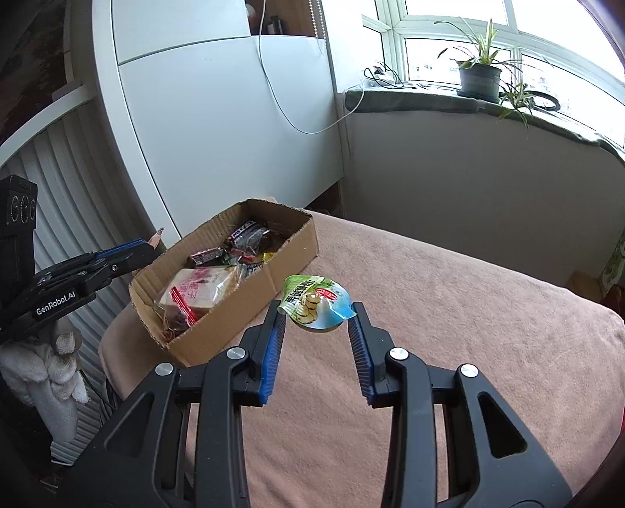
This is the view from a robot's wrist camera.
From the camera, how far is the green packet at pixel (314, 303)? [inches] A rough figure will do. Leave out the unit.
4
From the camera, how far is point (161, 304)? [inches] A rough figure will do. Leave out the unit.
10
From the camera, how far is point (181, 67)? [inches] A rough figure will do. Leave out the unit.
12
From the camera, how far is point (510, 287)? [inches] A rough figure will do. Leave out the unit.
10
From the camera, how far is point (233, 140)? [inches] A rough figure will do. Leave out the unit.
18
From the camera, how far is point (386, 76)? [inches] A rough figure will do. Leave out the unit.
32
